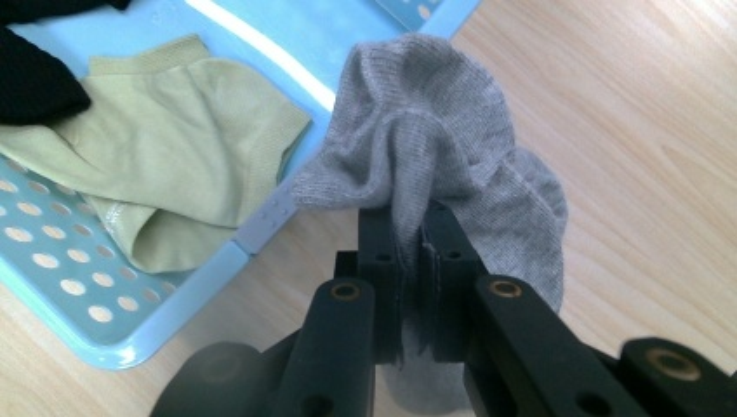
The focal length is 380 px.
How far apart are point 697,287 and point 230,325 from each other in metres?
0.268

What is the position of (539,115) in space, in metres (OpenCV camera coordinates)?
(0.099, -0.053, 0.217)

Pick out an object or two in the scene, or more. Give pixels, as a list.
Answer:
- grey sock (435,164)

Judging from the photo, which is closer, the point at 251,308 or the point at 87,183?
the point at 87,183

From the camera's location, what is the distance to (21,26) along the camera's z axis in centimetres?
22.1

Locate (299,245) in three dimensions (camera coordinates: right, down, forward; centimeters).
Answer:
(-3.9, 2.2, 21.8)

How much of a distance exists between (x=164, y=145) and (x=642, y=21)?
0.914 ft

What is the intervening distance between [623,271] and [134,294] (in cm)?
25.4

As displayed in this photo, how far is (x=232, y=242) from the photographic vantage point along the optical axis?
0.433ft

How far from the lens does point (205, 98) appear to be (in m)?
0.201

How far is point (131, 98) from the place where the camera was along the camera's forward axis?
0.208 metres

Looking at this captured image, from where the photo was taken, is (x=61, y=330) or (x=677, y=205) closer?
(x=61, y=330)

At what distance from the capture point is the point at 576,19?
218 millimetres

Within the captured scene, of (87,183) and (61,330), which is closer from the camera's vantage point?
(61,330)

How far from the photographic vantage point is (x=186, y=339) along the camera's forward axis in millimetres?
218

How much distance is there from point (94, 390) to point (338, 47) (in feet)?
0.800

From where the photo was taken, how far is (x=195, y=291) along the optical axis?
0.435ft

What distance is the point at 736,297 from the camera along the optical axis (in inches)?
8.39
